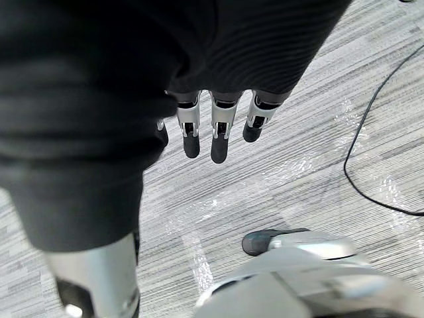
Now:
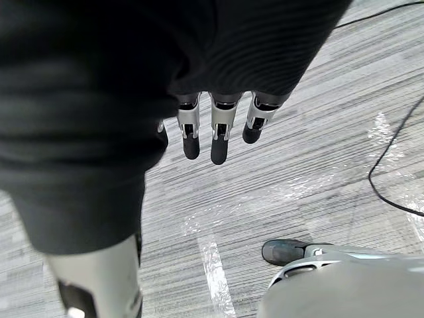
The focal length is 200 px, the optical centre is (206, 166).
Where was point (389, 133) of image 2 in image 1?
[355, 117]
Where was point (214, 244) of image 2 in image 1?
[198, 240]
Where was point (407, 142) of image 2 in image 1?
[373, 124]
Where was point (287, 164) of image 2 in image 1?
[260, 156]
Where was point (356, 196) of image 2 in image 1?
[326, 181]
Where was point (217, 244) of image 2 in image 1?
[200, 240]
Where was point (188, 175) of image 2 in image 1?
[168, 175]
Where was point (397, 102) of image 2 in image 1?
[362, 86]
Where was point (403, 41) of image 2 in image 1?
[366, 23]
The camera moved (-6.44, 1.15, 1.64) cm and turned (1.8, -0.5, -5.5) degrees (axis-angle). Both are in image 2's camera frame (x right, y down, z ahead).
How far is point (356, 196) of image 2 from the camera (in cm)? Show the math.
Same point in image 1: (326, 181)
Lens distortion: small
Corrected for the turn = (326, 181) rotated by (-1.8, 0.5, 5.5) degrees = (327, 199)
Shift in x = 327 - 356 = -29 px
Pixels from centre = 327 - 206 = 121 px
Depth = (focal length * move right - pixels from centre * move ahead) / shift = (200 * (-6.44) - 121 * 1.64) / (-29) = (-1288 - 198.44) / (-29) = -1486.44 / (-29) = 51.3 cm
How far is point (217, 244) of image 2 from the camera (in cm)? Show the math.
Same point in image 1: (200, 240)
Lens distortion: small
Corrected for the turn = (200, 240) rotated by (-1.8, 0.5, 5.5) degrees = (194, 246)
Shift in x = 194 - 217 = -23 px
Pixels from centre = 194 - 206 = -12 px
Depth = (focal length * move right - pixels from centre * move ahead) / shift = (200 * (-6.44) - (-12) * 1.64) / (-23) = (-1288 - (-19.68)) / (-23) = -1268.32 / (-23) = 55.1 cm
